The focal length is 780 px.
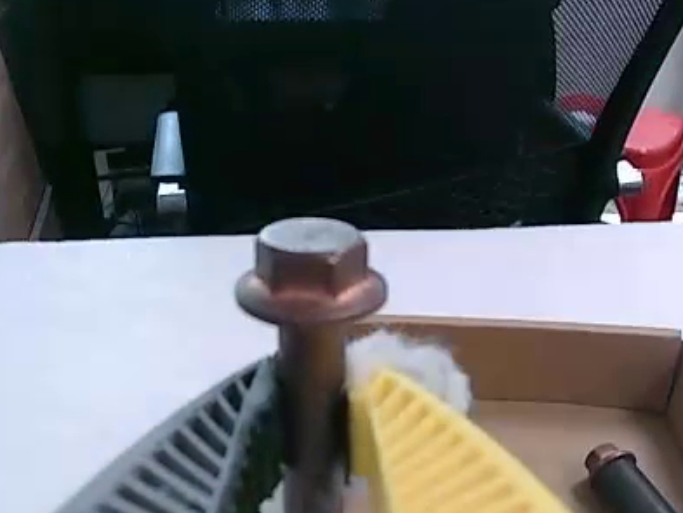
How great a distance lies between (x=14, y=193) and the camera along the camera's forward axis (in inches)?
60.15

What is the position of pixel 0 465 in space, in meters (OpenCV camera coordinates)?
(-0.143, 0.087, 0.334)

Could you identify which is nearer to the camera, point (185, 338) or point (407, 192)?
point (185, 338)

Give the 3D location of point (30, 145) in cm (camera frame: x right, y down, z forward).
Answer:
(-67.5, -24.2, 169.9)

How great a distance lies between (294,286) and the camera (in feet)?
0.380

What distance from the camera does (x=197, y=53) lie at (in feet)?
2.252

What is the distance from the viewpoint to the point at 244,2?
2.167 ft

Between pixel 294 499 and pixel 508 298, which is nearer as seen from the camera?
pixel 294 499

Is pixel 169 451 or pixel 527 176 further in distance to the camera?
pixel 527 176

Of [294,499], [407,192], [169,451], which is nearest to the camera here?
[169,451]

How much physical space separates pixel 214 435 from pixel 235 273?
1.213 feet

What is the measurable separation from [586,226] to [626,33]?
306mm

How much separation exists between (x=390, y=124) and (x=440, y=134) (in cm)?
5.3

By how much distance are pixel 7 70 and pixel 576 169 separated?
1247 mm

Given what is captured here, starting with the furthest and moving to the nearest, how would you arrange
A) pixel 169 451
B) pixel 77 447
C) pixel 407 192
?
1. pixel 407 192
2. pixel 77 447
3. pixel 169 451

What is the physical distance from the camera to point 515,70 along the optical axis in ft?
2.423

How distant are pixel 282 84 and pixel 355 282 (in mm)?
617

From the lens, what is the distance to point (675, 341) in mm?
345

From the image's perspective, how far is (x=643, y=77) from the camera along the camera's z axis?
0.773m

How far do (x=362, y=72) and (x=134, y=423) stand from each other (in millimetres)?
444

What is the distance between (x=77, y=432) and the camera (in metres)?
0.352

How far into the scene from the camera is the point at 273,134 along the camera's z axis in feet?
2.431

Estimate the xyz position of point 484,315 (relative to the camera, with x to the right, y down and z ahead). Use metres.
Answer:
(0.079, 0.033, 0.438)
